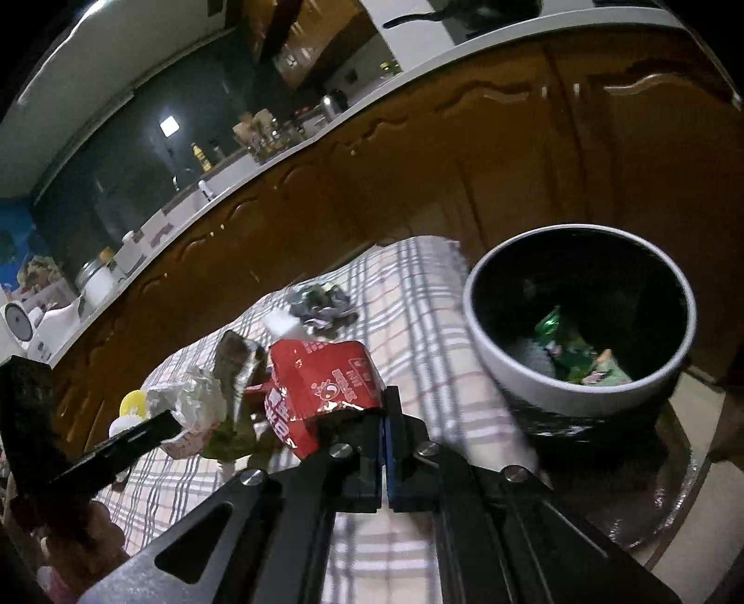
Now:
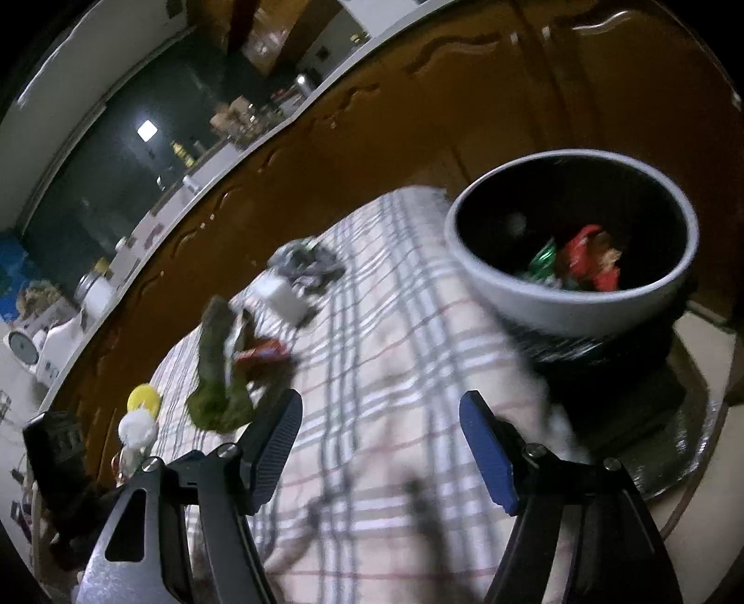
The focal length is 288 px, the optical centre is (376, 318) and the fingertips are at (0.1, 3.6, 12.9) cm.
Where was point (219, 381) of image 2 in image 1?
[228, 415]
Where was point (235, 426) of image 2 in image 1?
[238, 456]
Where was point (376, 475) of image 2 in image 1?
[379, 523]
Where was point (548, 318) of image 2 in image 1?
[547, 400]
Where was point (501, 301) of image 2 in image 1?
[507, 379]
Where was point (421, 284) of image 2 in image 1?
[434, 350]
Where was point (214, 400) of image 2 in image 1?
[222, 431]
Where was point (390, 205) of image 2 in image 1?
[408, 256]
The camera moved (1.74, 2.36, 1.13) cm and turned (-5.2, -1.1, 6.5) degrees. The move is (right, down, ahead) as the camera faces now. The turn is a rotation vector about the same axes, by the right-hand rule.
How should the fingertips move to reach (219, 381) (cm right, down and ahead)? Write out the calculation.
Same point in image 1: (228, 415)
Lens distortion: large, but it mostly cancels out here
Without the rotation = (228, 415) rotated by (5.2, 1.1, -6.5) degrees = (249, 401)
Parallax in x = 249 - 219 = 30 px
Pixels from centre = 249 - 376 = -127 px
Depth = (focal length · move right - pixels from centre · move ahead) / parallax = (288 · 1.74 - (-127) · 1.13) / 30 = (501.12 - (-143.51)) / 30 = 644.63 / 30 = 21.5 cm
Right of the camera ≈ -13.4 cm
Down from the camera ≈ 5.4 cm
From the fingertips = (right, down, depth) - fingertips = (-13.4, 5.4, 21.5) - (0.1, 3.6, 12.9) = (-13.5, 1.8, 8.6) cm
Is that point where the fingertips would close? no
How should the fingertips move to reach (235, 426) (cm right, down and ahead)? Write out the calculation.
Same point in image 1: (238, 456)
Lens distortion: large, but it mostly cancels out here
Without the rotation = (238, 456) rotated by (5.2, 1.1, -6.5) degrees = (264, 438)
Parallax in x = 264 - 235 = 29 px
Pixels from centre = 264 - 376 = -112 px
Depth = (focal length · move right - pixels from centre · move ahead) / parallax = (288 · 1.74 - (-112) · 1.13) / 29 = (501.12 - (-126.56)) / 29 = 627.68 / 29 = 21.6 cm
Right of the camera ≈ -12.2 cm
Down from the camera ≈ 9.4 cm
From the fingertips = (right, down, depth) - fingertips = (-12.2, 9.4, 21.6) - (0.1, 3.6, 12.9) = (-12.3, 5.8, 8.7) cm
Is that point where the fingertips would close? no
